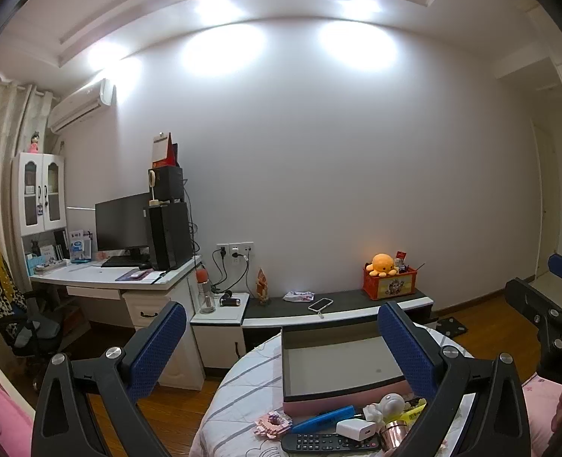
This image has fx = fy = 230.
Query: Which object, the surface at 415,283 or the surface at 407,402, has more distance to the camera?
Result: surface at 415,283
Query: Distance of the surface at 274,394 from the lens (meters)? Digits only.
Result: 0.35
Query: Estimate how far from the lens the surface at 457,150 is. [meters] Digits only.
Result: 1.38
